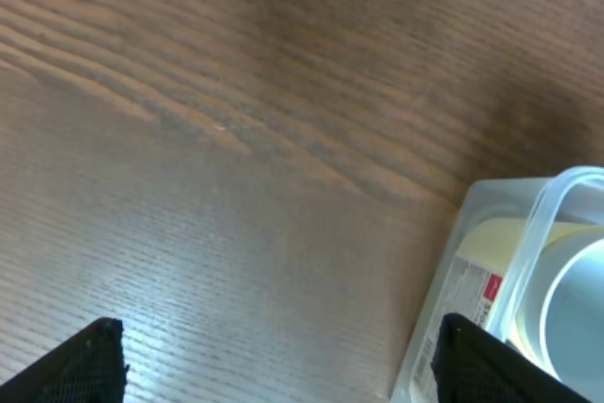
Input: Is the container located at [588, 197] right of the gripper or left of it?
Output: Right.
Input: Range to the container located at [588, 197] in millimeters?
Output: 216 mm.
